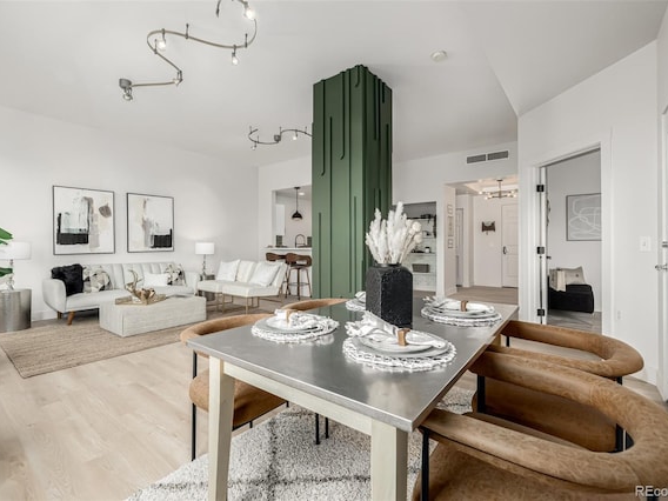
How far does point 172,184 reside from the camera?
6.18 metres

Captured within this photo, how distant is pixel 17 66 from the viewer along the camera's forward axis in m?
3.41

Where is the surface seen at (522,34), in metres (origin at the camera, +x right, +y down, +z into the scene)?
(1.41, -1.61, 2.52)

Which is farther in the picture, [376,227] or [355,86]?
[355,86]

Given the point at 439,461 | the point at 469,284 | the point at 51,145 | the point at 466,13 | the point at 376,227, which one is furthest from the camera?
the point at 469,284

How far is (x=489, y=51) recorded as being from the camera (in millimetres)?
2798

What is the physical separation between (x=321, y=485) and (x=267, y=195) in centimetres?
674

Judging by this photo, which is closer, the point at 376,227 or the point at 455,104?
the point at 376,227

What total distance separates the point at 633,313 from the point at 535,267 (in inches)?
42.4

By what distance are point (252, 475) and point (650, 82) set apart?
12.6ft

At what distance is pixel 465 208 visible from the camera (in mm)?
8418

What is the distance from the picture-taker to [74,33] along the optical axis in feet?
9.39

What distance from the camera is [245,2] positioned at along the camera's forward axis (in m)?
2.19

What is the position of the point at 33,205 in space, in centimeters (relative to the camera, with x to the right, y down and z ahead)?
(-412, -62, 465)

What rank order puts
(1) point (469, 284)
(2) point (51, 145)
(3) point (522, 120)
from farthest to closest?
(1) point (469, 284) > (2) point (51, 145) > (3) point (522, 120)

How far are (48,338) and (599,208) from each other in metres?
7.87

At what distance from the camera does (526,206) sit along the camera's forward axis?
12.6 ft

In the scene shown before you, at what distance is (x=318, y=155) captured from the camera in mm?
3343

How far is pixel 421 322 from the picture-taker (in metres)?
1.37

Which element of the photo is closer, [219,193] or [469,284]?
[219,193]

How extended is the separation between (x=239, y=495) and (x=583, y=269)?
634 centimetres

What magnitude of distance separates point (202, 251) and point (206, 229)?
696 millimetres

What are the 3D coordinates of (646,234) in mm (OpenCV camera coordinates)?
(2472, -125, 2669)
